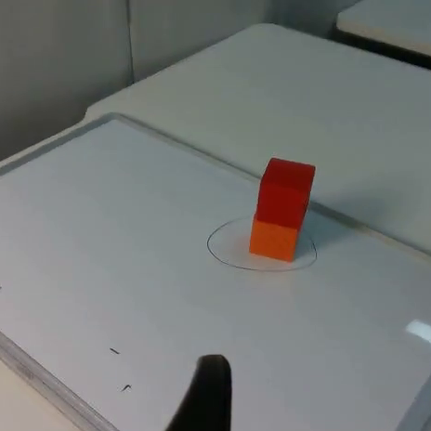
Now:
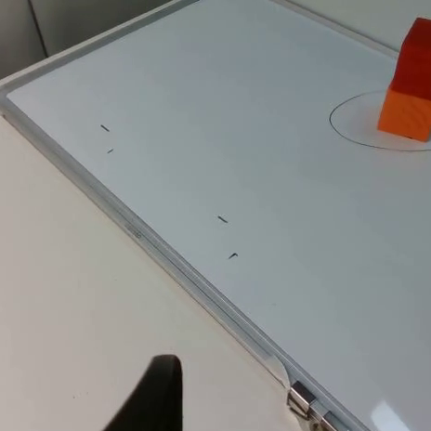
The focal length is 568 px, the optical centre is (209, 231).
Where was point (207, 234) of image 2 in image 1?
[99, 367]
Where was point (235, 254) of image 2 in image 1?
[128, 386]
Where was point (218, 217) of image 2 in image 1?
[110, 349]
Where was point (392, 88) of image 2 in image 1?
[257, 218]
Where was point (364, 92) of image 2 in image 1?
[236, 218]
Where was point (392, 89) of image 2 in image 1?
[257, 219]
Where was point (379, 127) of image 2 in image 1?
[251, 251]
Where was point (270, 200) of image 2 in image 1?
[158, 326]
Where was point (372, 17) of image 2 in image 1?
[239, 148]
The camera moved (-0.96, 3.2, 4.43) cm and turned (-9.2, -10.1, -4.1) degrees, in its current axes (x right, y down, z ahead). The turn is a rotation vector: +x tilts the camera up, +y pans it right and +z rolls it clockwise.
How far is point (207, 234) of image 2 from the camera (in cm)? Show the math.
Same point in image 1: (99, 367)
Lens distortion: small
Corrected for the turn = (99, 367) rotated by (9.2, 10.1, 4.1) degrees = (196, 267)
Disparity in y = 267 - 234 = 33 px
Pixels from centre = 267 - 231 = 36 px
Depth = (focal length * move down - pixels from centre * move ahead) / disparity = (568 * 3.2 - 36 * 4.43) / 33 = (1817.6 - 159.48) / 33 = 1658.12 / 33 = 50.2 cm
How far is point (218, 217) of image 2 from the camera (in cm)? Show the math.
Same point in image 1: (110, 349)
Lens distortion: small
Corrected for the turn = (110, 349) rotated by (9.2, 10.1, 4.1) degrees = (207, 251)
Disparity in y = 251 - 217 = 34 px
Pixels from centre = 251 - 231 = 20 px
Depth = (focal length * move down - pixels from centre * move ahead) / disparity = (568 * 3.2 - 20 * 4.43) / 34 = (1817.6 - 88.6) / 34 = 1729 / 34 = 50.9 cm
